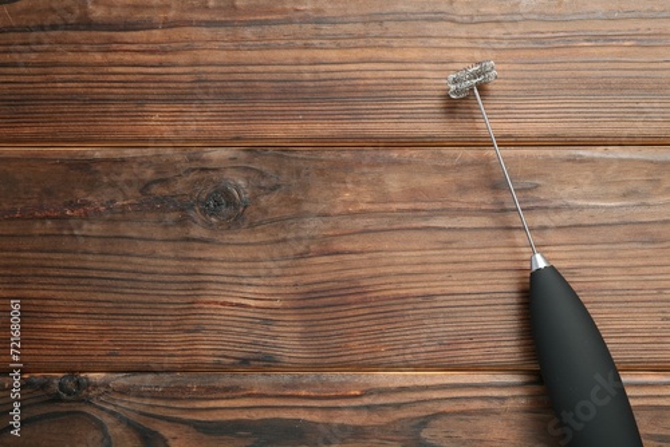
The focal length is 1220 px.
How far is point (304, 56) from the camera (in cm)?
61.9
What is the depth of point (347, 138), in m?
0.617
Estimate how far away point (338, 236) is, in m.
0.614
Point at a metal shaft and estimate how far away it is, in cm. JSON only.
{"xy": [504, 170], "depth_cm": 60.4}
